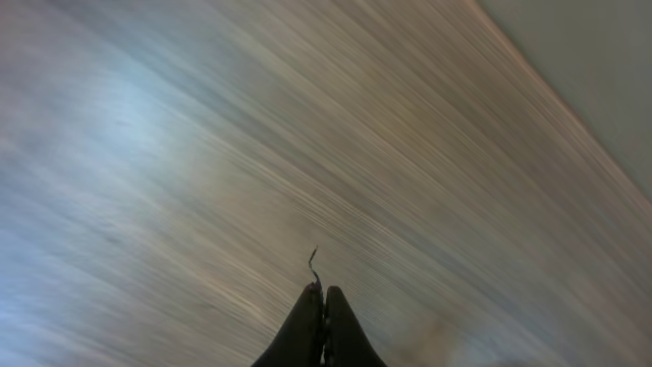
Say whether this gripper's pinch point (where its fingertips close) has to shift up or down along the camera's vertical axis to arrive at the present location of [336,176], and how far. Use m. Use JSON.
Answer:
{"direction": "up", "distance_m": 0.041}

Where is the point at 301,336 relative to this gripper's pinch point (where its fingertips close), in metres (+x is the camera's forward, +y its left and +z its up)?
(-0.031, 0.004, 0.004)

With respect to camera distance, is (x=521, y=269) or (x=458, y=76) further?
(x=521, y=269)

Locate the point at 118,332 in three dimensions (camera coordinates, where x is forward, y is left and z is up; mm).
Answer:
(253, 161, -115)

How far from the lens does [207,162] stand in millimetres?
270

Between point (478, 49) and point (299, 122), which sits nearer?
point (299, 122)

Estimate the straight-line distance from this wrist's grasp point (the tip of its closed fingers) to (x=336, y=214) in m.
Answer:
0.21

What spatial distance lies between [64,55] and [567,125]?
49.4cm

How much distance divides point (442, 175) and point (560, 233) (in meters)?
0.17

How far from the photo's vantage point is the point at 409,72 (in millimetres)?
321

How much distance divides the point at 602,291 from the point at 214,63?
50.4 centimetres

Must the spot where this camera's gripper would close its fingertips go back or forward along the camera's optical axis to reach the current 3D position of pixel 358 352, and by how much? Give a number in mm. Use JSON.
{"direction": "back", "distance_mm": 36}

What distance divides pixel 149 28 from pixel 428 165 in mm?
271

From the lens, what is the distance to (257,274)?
282 mm

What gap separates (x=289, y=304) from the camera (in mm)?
291

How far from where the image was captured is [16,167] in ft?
0.77

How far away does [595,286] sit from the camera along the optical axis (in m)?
0.40

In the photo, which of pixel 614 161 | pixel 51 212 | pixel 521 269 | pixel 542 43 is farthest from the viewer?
pixel 614 161

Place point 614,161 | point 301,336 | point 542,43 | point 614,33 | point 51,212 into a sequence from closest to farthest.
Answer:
1. point 301,336
2. point 51,212
3. point 614,33
4. point 542,43
5. point 614,161

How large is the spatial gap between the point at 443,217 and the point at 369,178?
91 mm

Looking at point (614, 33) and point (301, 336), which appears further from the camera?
point (614, 33)

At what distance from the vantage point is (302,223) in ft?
0.96

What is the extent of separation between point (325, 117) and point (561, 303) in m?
0.35

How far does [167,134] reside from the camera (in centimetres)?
26.1

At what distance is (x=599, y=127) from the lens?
380 mm

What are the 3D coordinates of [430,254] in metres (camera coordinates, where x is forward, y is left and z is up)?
(0.330, -0.104, -0.070)

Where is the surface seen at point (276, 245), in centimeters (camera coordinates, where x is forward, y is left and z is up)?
(28.7, 4.3, -5.3)
